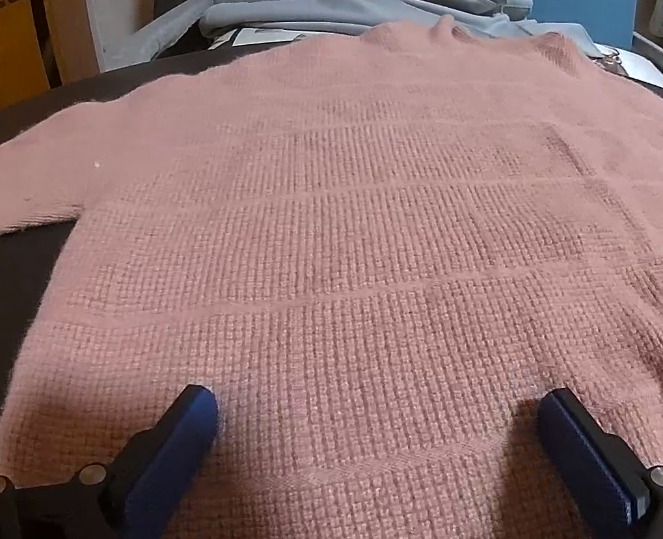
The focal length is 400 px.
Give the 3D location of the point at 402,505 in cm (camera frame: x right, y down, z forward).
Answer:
(1.7, 6.3, 9.3)

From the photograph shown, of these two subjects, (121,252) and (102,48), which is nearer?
(121,252)

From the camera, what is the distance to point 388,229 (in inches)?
6.32

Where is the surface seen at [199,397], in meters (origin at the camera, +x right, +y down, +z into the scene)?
(-0.037, 0.035, 0.103)

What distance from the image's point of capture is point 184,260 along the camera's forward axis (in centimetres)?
15.6

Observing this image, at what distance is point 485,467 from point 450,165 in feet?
0.470

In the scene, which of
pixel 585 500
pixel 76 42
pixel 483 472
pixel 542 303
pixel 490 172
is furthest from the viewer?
pixel 76 42

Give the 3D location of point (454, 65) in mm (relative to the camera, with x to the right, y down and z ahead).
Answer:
(93, -160, 275)

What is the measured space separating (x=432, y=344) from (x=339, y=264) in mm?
46

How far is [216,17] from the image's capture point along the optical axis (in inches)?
26.84

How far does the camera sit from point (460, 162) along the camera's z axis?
0.632ft

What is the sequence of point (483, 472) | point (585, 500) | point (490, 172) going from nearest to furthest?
point (585, 500) < point (483, 472) < point (490, 172)

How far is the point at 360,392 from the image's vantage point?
0.116 m

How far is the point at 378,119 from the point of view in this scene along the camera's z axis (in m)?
0.223

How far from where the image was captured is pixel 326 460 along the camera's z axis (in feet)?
0.337

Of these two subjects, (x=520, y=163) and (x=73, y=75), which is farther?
(x=73, y=75)

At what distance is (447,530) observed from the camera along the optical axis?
8.7 centimetres

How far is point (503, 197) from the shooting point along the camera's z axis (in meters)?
0.171

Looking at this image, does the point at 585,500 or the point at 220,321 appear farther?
the point at 220,321

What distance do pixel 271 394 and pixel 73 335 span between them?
8.3cm

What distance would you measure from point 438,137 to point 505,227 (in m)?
0.077

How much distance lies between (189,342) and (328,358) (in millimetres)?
49

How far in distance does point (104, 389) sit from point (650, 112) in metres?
0.412
